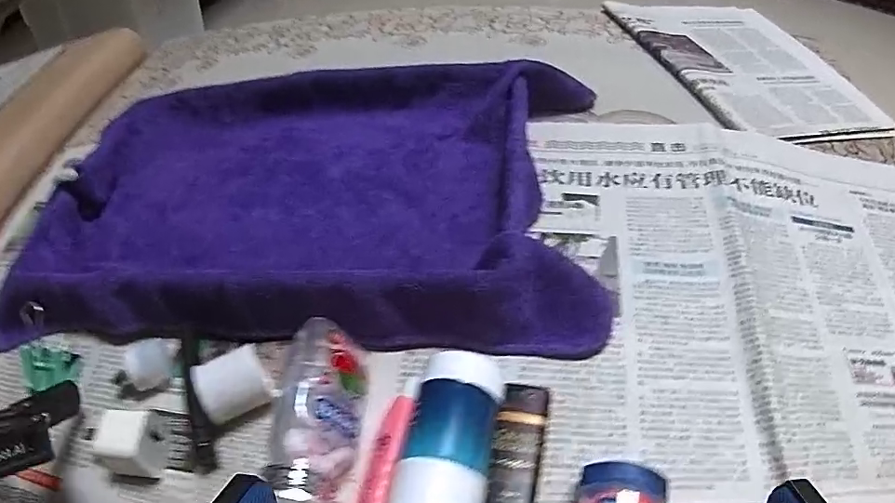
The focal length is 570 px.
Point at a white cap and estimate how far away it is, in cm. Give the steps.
Location: (450, 364)
Edge pixels: (428, 360), (504, 382)
Size in pixels = sqrt((504 - 428)**2 + (382 - 360)**2) = 79 px
Physical size ~ 3.1 cm
Depth = focal length * physical size / size in pixels = 570 * 3.1 / 79 = 22.4 cm
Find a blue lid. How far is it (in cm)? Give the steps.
Location: (605, 473)
Edge pixels: (581, 474), (667, 483)
Size in pixels = sqrt((667 - 581)**2 + (483 - 474)**2) = 86 px
Physical size ~ 3.3 cm
Depth = focal length * physical size / size in pixels = 570 * 3.3 / 86 = 21.9 cm
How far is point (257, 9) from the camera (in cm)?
163.4
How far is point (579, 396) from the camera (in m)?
0.252
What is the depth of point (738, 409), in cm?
24.7
